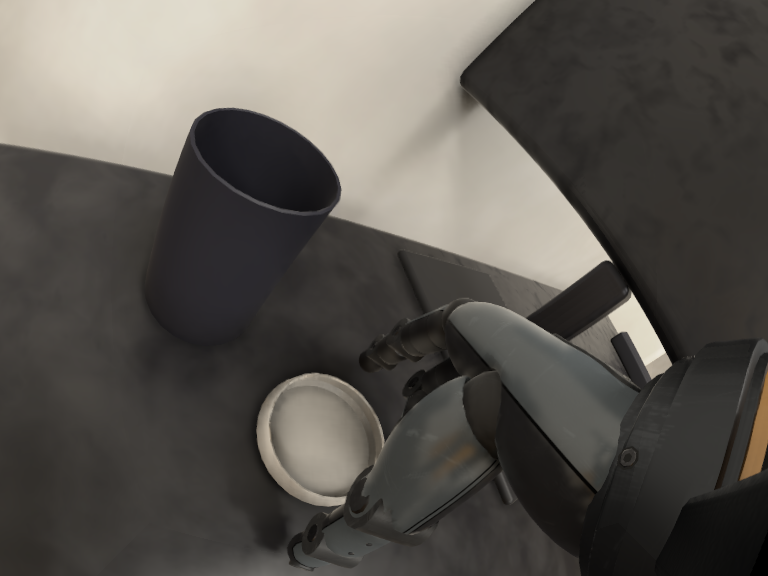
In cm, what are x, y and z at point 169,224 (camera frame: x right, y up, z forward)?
(-8.7, 2.6, 12.0)

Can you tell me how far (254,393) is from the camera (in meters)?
0.17

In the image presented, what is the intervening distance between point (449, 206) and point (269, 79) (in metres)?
0.40

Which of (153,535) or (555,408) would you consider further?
(153,535)

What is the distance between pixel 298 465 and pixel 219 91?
0.37 m

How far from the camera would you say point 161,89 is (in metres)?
0.28

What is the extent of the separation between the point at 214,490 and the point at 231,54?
1.237 ft

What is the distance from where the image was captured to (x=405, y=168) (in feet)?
1.68

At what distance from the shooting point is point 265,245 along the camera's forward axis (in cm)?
12.3

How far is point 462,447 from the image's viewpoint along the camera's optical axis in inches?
3.01

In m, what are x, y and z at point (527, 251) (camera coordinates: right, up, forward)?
(0.400, 0.102, 0.907)

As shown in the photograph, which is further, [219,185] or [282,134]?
[282,134]

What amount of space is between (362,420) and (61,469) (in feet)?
0.55

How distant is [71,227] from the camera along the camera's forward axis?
141mm

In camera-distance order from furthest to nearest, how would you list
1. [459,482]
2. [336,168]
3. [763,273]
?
[336,168] > [763,273] > [459,482]

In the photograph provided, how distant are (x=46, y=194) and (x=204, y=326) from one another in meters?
0.14

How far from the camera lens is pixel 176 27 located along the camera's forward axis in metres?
0.23

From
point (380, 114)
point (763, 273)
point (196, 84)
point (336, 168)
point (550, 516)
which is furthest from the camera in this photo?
point (336, 168)

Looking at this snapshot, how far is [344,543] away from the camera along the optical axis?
9.2 cm

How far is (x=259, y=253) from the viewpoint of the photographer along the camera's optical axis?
125 millimetres

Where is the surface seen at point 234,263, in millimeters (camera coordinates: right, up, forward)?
(-58, 9, 125)

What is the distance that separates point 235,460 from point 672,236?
33.7cm

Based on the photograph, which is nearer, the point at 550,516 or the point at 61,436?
the point at 550,516
